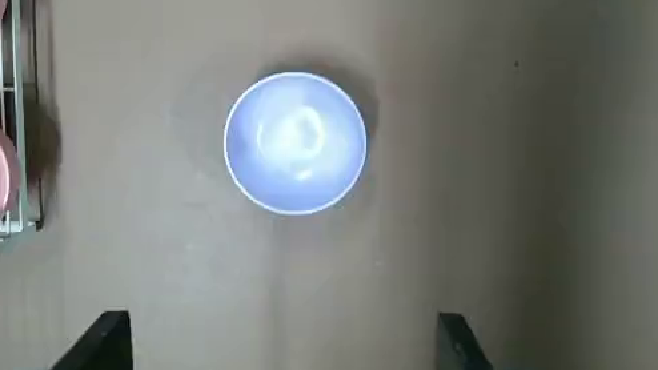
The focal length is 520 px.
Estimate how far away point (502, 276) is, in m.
0.552
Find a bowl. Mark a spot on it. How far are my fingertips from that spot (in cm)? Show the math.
Where the fingertips would meet: at (286, 321), depth ≈ 15.6 cm
Bowl: at (295, 140), depth ≈ 51.9 cm
Ahead = object depth - fingertip depth = 51.9 - 15.6 = 36.3 cm
Right of the fingertips ≈ -1.1 cm
Down from the fingertips ≈ -6.4 cm
Distance = √(ahead² + right² + down²) = √(36.3² + (-1.1)² + (-6.4)²) = 36.9 cm
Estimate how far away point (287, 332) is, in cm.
55.9
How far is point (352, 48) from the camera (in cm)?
52.1
